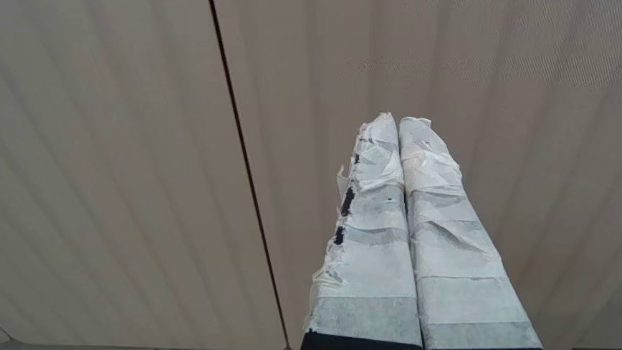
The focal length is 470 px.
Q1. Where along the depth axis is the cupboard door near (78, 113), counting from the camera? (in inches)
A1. 15.8 in

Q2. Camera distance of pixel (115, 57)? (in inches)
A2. 14.0 in

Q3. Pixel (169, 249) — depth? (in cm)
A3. 53.2 cm

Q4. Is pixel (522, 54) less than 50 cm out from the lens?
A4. yes

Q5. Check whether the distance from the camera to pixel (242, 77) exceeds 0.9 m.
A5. no

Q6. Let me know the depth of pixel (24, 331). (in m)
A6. 0.726 m

